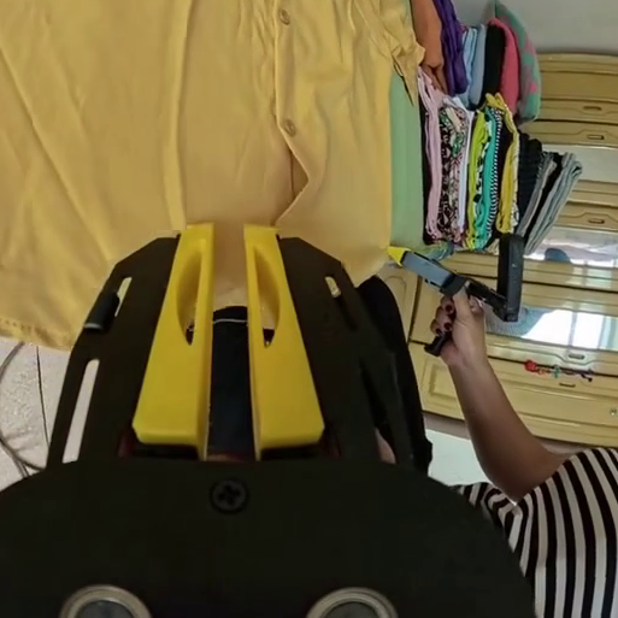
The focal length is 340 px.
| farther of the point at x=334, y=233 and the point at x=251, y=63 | The point at x=334, y=233. |
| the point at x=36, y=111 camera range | 10.3 centimetres. |
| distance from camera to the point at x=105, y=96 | 13.2 centimetres. |
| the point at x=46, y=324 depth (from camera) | 12.8 centimetres. |
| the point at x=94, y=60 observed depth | 12.0 centimetres. |
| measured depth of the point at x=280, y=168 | 27.7 centimetres. |
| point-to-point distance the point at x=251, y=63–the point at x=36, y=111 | 18.9 centimetres. |
